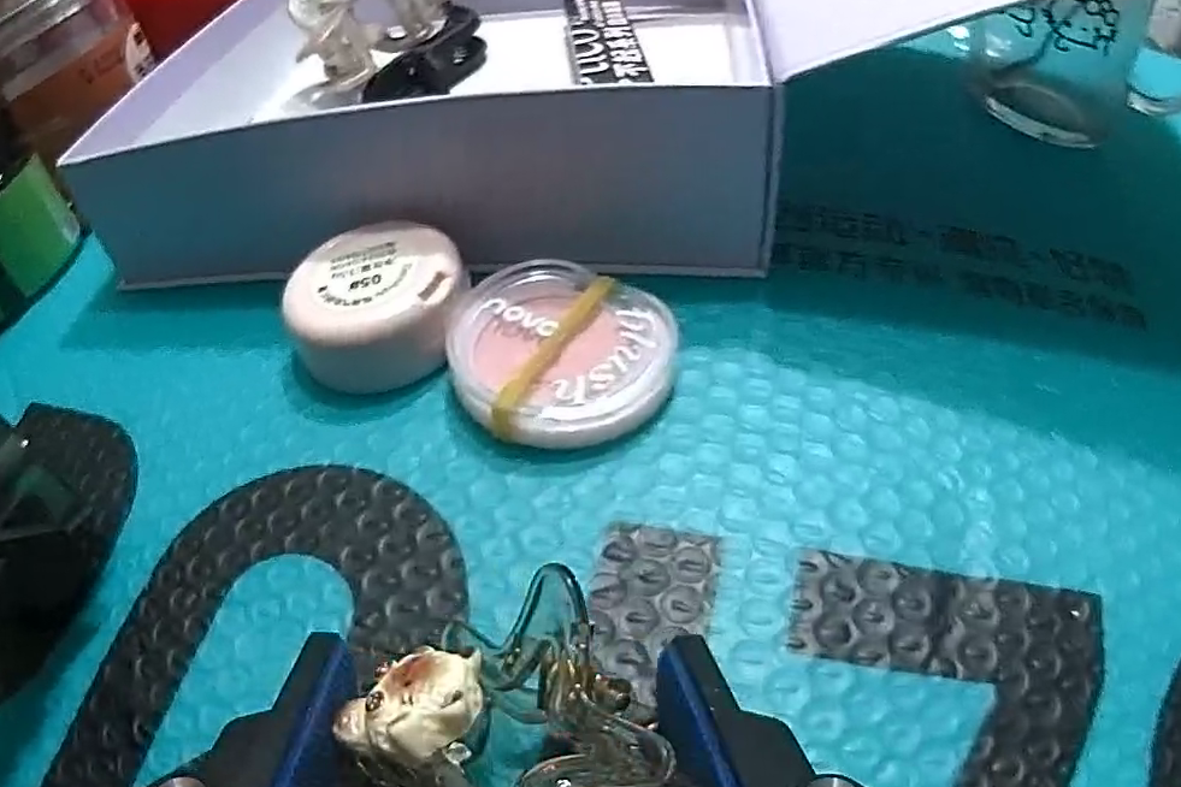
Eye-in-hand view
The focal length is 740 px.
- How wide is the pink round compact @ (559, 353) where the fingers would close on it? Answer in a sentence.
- The pink round compact @ (559, 353) is roughly 5.3 centimeters across.
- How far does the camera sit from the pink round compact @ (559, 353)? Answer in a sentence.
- From the look of it, the pink round compact @ (559, 353) is 16.7 centimeters from the camera.
